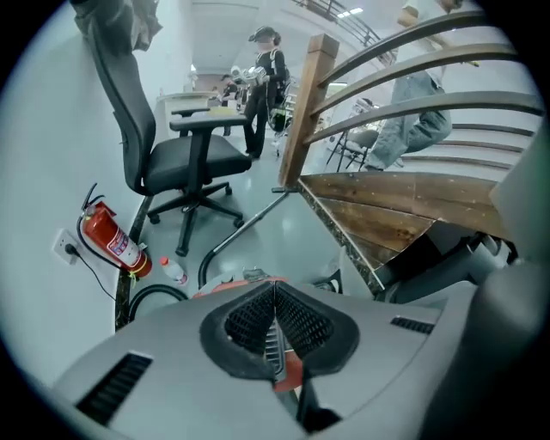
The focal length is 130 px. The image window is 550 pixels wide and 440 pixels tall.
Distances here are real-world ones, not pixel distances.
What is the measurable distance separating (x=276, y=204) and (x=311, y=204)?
32.3cm

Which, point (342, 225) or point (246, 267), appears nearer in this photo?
point (246, 267)

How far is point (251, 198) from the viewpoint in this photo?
109.5 cm

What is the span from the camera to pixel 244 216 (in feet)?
3.107

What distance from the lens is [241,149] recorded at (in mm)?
1828

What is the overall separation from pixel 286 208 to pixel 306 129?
65.9cm

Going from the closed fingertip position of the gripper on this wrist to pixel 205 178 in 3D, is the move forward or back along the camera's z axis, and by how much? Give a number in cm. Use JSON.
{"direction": "forward", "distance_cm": 38.3}

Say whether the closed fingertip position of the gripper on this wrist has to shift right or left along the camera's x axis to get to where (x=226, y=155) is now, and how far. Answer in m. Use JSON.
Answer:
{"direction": "left", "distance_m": 0.229}

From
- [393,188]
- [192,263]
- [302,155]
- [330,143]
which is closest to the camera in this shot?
[393,188]

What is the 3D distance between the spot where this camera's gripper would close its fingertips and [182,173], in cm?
52.8

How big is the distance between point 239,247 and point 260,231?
18.8 cm

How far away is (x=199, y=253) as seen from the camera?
2.245 feet

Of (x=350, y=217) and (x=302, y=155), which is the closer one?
(x=350, y=217)

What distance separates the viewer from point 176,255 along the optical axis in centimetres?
63.6

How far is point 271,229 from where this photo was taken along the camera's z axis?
0.912m

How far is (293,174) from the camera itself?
119.3 cm

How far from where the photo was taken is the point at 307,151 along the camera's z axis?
1043mm

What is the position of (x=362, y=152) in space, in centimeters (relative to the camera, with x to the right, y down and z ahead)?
(130.6, -101.3, 164.4)

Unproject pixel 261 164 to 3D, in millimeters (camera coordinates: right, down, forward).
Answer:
(-188, -696, 1583)

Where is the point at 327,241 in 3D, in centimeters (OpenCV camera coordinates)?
(38.3, 16.5, 92.3)

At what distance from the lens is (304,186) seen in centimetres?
120.6

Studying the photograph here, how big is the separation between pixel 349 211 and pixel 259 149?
4.470 ft

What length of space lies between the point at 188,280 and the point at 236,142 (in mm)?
2237

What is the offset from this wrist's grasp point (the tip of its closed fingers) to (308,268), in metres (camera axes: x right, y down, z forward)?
(0.185, 0.250, 0.642)

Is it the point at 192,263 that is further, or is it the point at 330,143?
the point at 330,143

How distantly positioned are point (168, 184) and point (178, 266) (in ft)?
1.175

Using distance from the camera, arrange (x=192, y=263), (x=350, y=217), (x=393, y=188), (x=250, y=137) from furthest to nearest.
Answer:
(x=250, y=137) > (x=350, y=217) > (x=192, y=263) > (x=393, y=188)
